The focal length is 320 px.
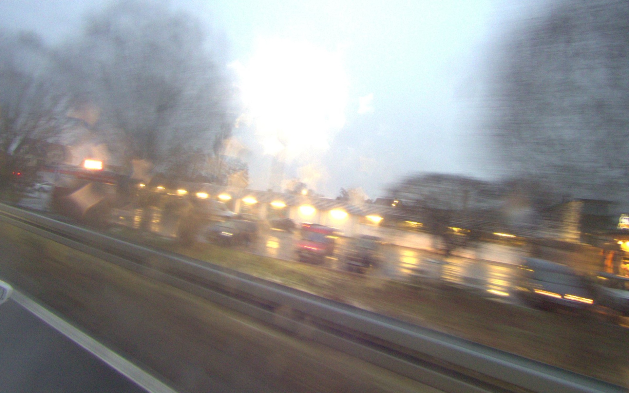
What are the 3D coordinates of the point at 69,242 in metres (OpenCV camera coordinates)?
(-3.50, 0.51, 4.59)

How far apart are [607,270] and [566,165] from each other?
1.74m

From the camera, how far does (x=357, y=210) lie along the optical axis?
4358 centimetres

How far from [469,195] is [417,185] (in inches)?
132

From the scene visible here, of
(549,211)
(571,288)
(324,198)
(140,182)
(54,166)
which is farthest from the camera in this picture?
(324,198)

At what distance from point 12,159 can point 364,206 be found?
34545 mm

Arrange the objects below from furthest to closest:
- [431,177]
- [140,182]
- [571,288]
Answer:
[431,177] → [140,182] → [571,288]

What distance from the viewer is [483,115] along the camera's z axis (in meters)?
1.55

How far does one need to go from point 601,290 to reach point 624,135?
2309mm

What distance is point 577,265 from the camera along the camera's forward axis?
432 centimetres

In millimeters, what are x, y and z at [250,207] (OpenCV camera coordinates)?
(-10308, 291, 51140)

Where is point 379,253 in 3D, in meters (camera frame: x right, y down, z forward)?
(2.83, 2.09, 14.48)

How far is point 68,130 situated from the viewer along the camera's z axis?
57.3 ft

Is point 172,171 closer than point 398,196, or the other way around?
point 172,171

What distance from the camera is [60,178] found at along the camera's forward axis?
22929 millimetres

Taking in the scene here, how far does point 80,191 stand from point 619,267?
79.1 ft

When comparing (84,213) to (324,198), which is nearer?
(84,213)

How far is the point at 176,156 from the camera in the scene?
31.9 feet

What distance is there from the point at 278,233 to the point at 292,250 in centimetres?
1405

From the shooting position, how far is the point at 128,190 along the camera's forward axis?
9.69 metres

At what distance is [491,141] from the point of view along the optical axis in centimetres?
447

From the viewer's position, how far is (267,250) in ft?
52.3

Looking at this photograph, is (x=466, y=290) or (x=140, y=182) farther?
(x=466, y=290)
